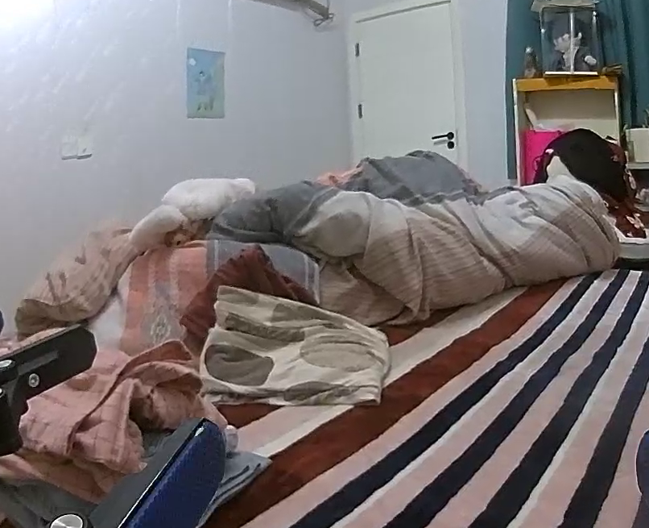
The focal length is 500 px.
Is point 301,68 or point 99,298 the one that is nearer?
point 99,298

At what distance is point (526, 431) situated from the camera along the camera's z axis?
52.9cm

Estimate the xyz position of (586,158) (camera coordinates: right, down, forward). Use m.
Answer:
(1.101, -0.467, 1.873)

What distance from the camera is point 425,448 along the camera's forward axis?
53.1cm

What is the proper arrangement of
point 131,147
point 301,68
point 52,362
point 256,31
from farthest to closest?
point 301,68
point 256,31
point 131,147
point 52,362

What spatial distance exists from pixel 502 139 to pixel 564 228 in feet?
7.116

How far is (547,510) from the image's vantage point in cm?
38.2

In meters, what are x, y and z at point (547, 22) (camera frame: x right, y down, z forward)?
(1.276, -1.496, 2.529)

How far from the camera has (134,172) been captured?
2444 mm

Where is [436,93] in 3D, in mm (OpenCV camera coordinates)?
(757, -1210, 3304)

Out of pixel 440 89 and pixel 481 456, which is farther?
pixel 440 89

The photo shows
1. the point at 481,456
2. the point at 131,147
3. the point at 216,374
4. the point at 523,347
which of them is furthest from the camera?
the point at 131,147

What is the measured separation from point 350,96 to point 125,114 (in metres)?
1.952

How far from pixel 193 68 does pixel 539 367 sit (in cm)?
260.0

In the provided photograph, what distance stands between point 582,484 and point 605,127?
2677mm

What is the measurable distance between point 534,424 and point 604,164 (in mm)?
1741

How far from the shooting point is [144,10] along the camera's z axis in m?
2.345

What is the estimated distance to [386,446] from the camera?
545 millimetres

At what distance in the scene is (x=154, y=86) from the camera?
248.3 centimetres

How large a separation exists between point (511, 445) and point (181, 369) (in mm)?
365

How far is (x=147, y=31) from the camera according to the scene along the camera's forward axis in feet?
7.826

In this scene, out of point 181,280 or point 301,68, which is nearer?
point 181,280

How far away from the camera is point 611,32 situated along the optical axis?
235.7cm
